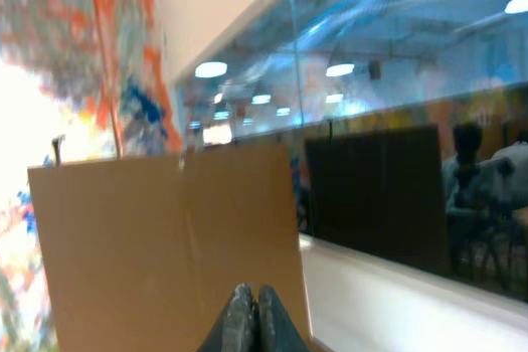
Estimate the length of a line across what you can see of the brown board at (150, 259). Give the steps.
True size ~ 80.0 cm
Edge pixels: (46, 271), (298, 243)
Apparent size = sqrt((298 - 46)**2 + (271 - 243)**2) = 254 px
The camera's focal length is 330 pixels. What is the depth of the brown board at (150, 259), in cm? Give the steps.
Depth = focal length * true size / apparent size = 330 * 80.0 / 254 = 103.9 cm
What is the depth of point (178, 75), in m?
2.202
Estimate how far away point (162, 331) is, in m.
0.995
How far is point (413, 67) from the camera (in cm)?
94.9
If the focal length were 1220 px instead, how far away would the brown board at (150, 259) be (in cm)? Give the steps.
Depth = focal length * true size / apparent size = 1220 * 80.0 / 254 = 384.3 cm
